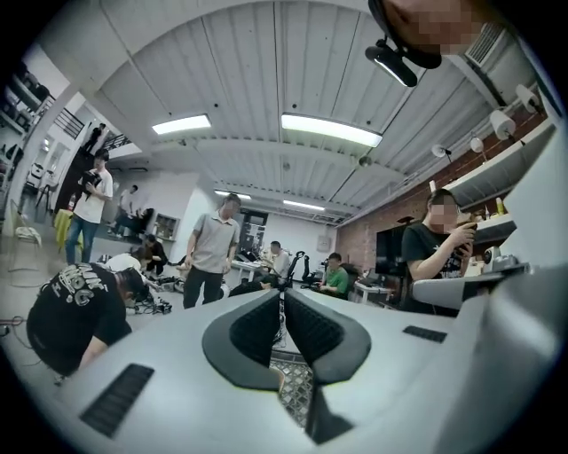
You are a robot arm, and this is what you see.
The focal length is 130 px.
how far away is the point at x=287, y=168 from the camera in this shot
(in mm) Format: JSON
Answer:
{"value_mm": 2726}
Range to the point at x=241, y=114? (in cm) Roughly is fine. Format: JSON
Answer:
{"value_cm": 164}
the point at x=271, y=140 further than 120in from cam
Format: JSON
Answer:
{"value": false}
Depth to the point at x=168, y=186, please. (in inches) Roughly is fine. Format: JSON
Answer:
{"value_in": 129}
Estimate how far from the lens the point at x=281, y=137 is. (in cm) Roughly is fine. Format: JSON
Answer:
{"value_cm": 200}
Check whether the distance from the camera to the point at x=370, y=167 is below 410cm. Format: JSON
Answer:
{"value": true}
